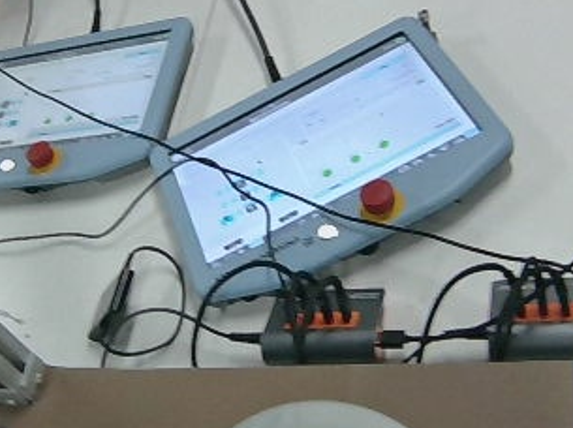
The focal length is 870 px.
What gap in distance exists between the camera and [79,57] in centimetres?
101.0

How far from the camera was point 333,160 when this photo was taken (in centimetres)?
78.0

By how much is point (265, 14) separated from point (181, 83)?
5.10 inches

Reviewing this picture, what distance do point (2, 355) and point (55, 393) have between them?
0.05 meters

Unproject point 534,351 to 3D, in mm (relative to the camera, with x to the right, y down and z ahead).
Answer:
(170, 95, 614)

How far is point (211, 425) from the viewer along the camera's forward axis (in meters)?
0.57

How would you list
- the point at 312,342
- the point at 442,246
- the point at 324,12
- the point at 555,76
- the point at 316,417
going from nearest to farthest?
1. the point at 316,417
2. the point at 312,342
3. the point at 442,246
4. the point at 555,76
5. the point at 324,12

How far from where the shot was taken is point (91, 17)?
1.10 metres

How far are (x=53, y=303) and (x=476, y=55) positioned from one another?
0.47m

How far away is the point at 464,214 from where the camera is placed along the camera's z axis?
2.409 feet

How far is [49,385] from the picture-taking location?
2.055ft

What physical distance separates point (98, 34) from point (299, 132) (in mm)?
340

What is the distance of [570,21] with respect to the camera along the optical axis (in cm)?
82.6

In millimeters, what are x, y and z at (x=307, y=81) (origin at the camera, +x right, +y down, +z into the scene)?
(20, -130, 852)

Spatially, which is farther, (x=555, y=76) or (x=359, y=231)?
(x=555, y=76)

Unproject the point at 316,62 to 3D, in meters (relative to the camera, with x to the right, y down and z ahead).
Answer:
(0.030, -0.150, 0.859)

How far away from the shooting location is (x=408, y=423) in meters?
0.53

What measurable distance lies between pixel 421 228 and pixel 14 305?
402mm

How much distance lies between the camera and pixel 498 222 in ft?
2.36

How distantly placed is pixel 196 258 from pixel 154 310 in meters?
0.06

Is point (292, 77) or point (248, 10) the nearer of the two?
point (292, 77)

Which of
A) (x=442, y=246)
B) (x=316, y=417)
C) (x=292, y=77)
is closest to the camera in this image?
(x=316, y=417)
